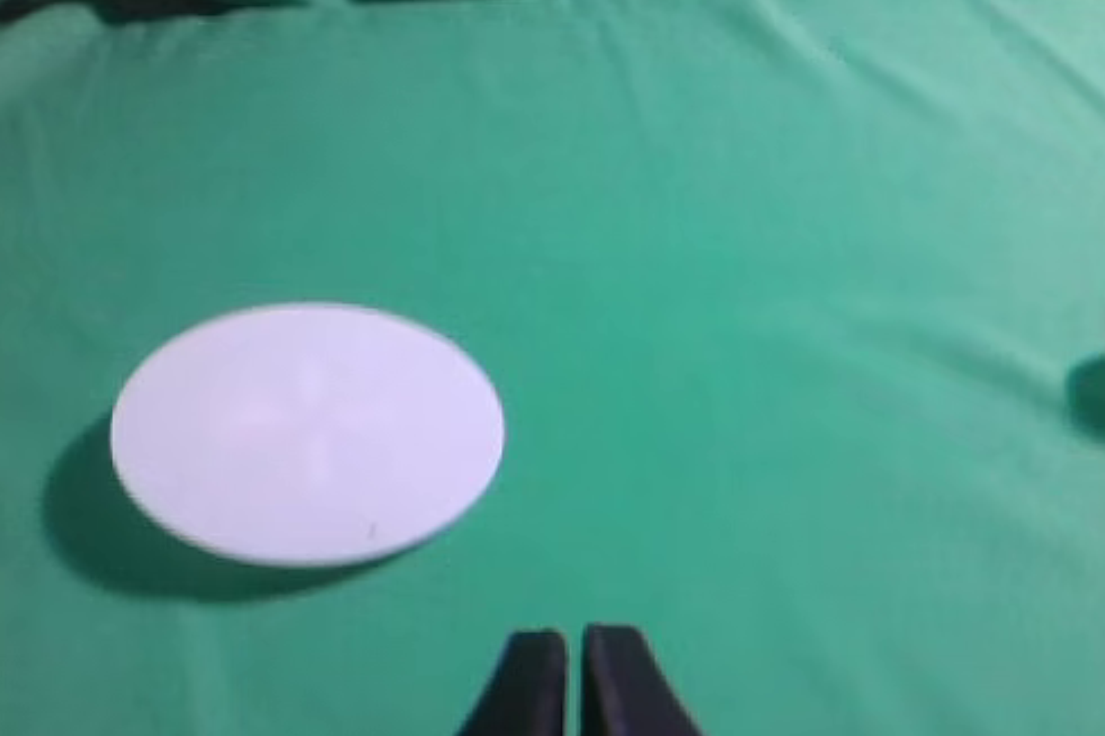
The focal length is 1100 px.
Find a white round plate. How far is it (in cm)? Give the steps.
Position in the image: (316, 435)
Edges: (111, 435), (502, 435)
Size in the image = 502 - 111 = 391 px
Physical size ≈ 11.9 cm
Distance = focal length * physical size / size in the image = 1100 * 11.9 / 391 = 33.5 cm
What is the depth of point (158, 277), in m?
0.435
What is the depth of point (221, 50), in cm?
62.3
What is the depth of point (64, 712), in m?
0.276
